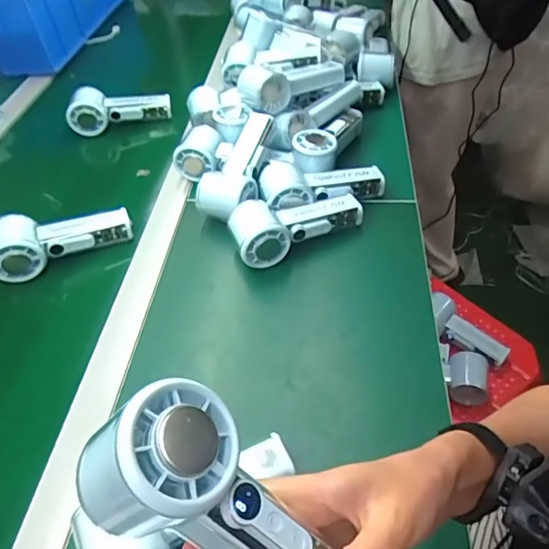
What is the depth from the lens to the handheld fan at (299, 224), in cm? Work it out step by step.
Edge pixels: (238, 250), (353, 195)
Actual size across the line of sight ≈ 14.5 cm
Apparent size = √((353 - 238)² + (250 - 195)²) = 127 px
Focal length ≈ 510 px
Distance from the camera = focal length · actual size / apparent size = 510 · 14.5 / 127 = 58.2 cm
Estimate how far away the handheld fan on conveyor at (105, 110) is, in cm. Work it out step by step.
Edge pixels: (67, 107), (170, 118)
Actual size across the line of sight ≈ 16.3 cm
Apparent size = √((170 - 67)² + (118 - 107)²) = 104 px
Distance from the camera = focal length · actual size / apparent size = 510 · 16.3 / 104 = 79.9 cm
